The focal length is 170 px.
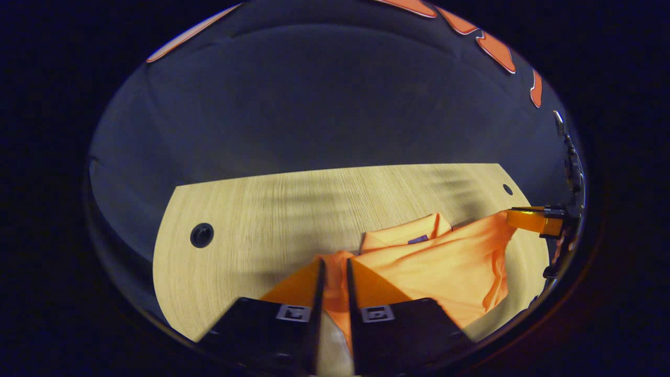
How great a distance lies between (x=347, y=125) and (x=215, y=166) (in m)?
0.282

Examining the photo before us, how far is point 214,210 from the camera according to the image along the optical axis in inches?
10.81

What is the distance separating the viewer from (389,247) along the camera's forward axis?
0.757 feet

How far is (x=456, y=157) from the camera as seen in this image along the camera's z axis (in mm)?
375

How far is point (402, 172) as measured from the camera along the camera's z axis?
369 mm

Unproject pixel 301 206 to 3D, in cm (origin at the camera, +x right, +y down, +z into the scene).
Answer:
(-6.0, 3.1, 29.8)

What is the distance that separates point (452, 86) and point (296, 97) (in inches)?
10.70

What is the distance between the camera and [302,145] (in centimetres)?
29.1

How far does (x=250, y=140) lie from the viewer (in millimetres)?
256

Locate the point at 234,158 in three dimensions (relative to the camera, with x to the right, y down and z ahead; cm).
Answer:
(-19.7, -7.3, 28.3)

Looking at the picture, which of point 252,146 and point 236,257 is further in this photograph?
point 252,146

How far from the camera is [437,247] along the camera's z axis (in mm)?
224

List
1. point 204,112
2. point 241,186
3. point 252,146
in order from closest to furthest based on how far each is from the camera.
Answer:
point 204,112 < point 252,146 < point 241,186

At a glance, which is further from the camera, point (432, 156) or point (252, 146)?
point (432, 156)

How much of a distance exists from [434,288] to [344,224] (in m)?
0.197

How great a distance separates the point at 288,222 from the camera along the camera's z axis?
273mm

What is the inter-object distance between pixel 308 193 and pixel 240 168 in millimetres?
158

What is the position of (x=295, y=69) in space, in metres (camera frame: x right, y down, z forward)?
(-0.051, -0.183, 0.160)

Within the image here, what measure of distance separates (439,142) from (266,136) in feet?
1.205

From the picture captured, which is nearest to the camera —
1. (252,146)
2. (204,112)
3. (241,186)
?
(204,112)

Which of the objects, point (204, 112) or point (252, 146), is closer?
point (204, 112)

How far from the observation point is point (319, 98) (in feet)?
0.692

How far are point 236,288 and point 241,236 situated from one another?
0.336 ft
